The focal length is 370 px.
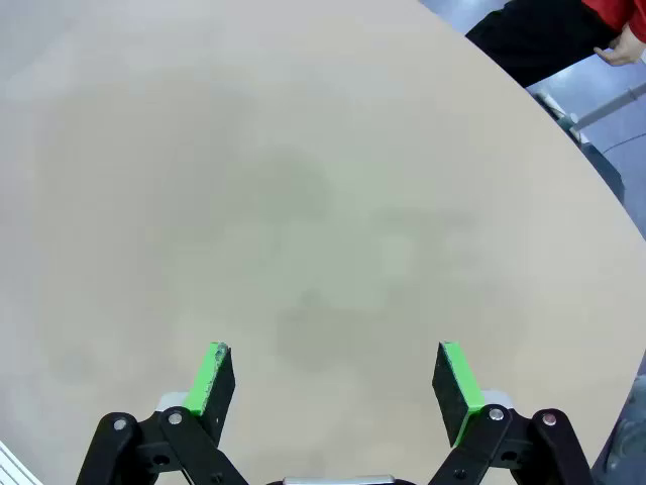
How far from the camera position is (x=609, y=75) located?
62.92 inches

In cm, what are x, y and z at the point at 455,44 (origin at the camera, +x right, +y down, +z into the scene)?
(13.3, -20.7, 31.4)

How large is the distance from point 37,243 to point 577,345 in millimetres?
501

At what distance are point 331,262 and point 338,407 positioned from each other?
4.28 inches

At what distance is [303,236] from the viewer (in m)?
0.26

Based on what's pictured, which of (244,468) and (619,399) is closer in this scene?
(244,468)

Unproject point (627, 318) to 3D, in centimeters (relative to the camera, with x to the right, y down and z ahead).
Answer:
(35.8, 8.2, 31.9)

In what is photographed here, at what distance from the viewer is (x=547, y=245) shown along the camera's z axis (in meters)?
0.30

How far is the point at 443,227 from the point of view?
284 millimetres

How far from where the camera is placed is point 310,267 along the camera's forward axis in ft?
0.86

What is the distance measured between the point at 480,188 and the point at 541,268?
0.10 metres

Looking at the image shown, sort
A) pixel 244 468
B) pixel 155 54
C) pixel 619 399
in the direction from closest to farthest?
1. pixel 244 468
2. pixel 155 54
3. pixel 619 399

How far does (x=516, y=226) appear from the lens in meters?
0.30

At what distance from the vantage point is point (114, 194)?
0.797 ft

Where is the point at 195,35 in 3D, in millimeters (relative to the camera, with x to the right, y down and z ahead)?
(-113, -187, 268)

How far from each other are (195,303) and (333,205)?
0.12 m

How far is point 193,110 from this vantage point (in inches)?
10.26

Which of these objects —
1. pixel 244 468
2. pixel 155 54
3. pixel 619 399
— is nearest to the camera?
pixel 244 468

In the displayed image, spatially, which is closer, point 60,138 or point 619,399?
point 60,138

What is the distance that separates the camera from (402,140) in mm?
287

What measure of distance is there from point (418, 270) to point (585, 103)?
6.506 ft

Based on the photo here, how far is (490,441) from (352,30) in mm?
331

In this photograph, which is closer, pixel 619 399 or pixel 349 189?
pixel 349 189
